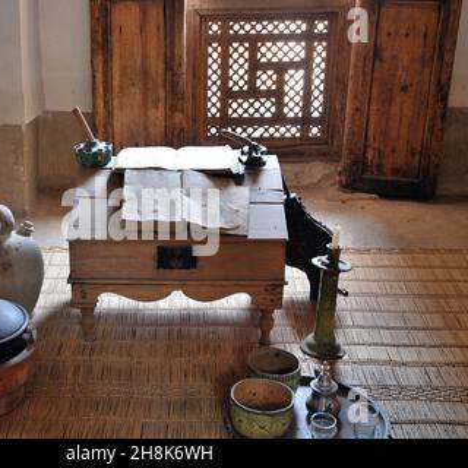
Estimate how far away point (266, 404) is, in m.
2.205
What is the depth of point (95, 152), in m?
3.086
